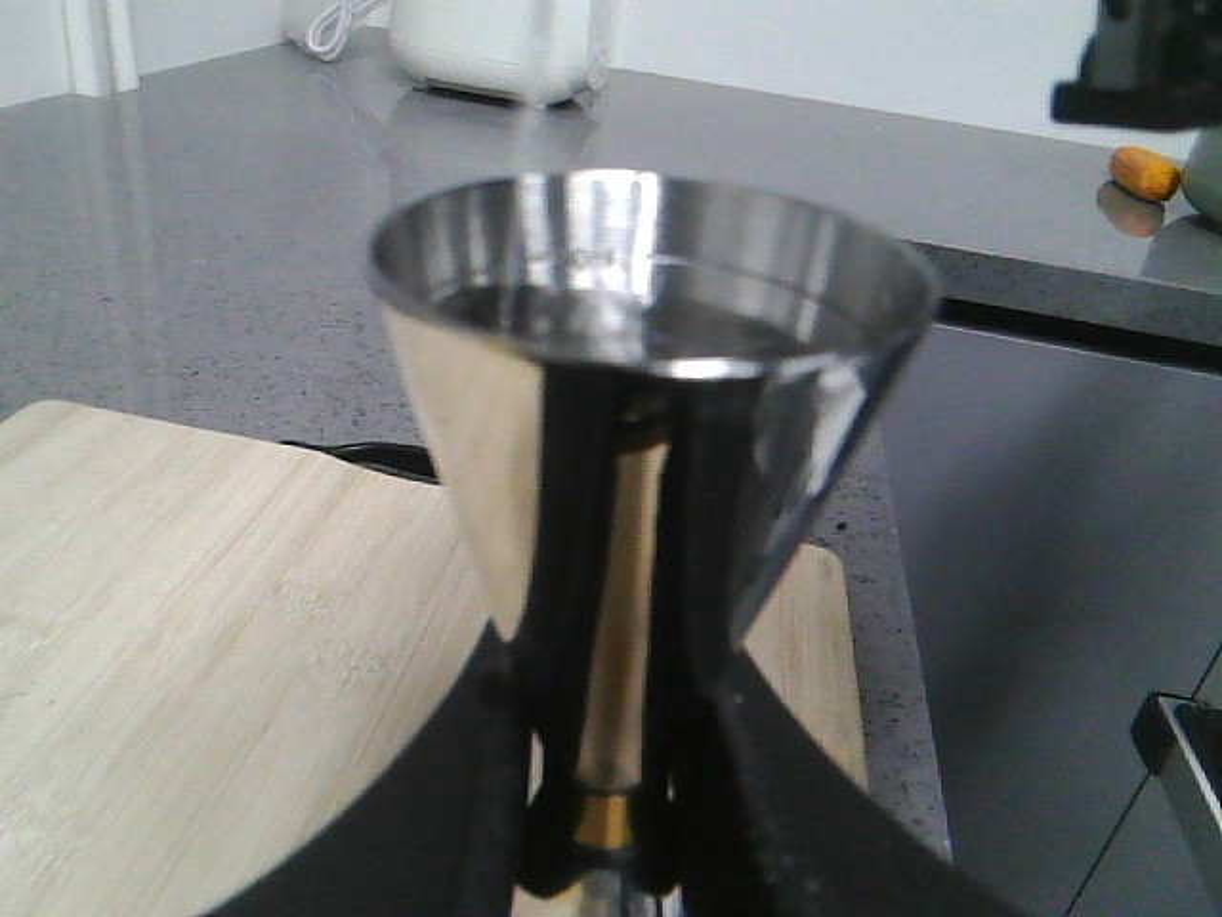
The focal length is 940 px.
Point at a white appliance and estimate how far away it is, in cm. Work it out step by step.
Position in the image: (537, 52)
Edge pixels: (394, 52), (608, 52)
Size in the image = 608 - 394 = 214 px
Real size ≈ 21.6 cm
Depth = focal length × real size / size in the image = 940 × 21.6 / 214 = 94.9 cm
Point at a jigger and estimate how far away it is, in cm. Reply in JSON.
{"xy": [690, 409], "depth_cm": 6.2}
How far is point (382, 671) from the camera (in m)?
0.23
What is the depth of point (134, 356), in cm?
40.0
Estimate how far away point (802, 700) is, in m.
0.24
